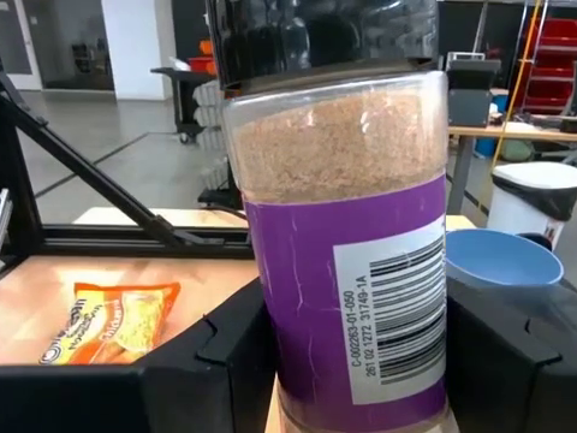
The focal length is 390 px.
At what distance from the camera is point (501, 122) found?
82.44 inches

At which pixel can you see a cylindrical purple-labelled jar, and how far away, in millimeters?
[340,229], 67 millimeters

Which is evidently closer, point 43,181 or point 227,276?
point 227,276

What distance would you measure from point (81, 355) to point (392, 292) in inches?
15.35

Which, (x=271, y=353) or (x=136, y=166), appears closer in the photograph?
(x=271, y=353)

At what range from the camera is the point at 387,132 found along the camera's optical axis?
6.4 cm

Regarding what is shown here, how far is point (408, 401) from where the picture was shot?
0.075m

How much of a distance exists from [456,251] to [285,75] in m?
0.515

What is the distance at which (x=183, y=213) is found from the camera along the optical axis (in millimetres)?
742

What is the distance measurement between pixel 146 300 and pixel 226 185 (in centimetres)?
240.4

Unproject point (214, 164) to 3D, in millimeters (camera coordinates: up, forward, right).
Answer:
(390, 2933, -544)

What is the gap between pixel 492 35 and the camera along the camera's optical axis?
4.197 metres

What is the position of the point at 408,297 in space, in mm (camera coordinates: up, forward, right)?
(-15, 71, 22)

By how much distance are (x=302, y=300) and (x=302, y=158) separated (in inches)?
1.06

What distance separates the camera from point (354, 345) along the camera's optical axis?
7.2 cm

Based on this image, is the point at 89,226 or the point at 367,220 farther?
the point at 89,226

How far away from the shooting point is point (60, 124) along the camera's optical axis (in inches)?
182.67

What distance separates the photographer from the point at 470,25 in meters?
4.223
